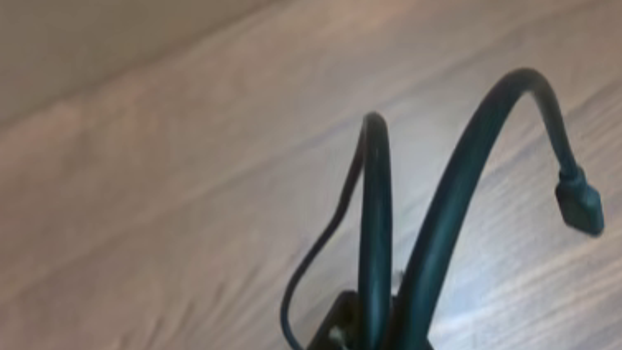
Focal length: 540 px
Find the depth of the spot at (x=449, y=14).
22.2 in.

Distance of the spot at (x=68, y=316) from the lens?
21.0 in.

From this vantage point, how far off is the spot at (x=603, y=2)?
21.2 in.

